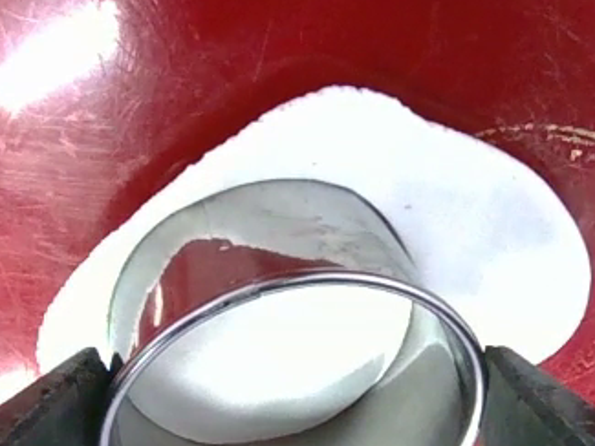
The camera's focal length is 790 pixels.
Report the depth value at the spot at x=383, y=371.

15.4 cm.

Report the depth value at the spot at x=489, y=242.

15.2 cm.

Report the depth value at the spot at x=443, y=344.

14.3 cm.

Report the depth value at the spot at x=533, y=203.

15.1 cm.

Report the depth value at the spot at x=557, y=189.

15.7 cm.

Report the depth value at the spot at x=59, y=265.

16.9 cm.

